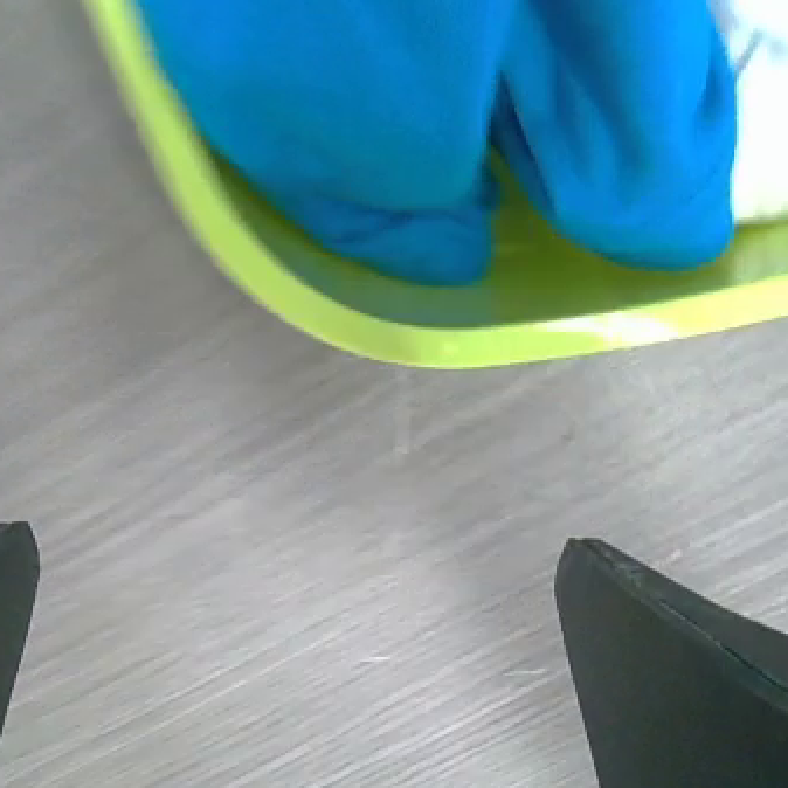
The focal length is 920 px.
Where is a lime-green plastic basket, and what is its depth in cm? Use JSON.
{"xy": [550, 302], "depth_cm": 19.7}
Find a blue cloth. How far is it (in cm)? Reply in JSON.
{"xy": [347, 29], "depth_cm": 15.8}
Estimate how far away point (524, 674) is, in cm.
29.2
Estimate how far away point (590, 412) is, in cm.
27.1
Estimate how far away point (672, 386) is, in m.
0.268
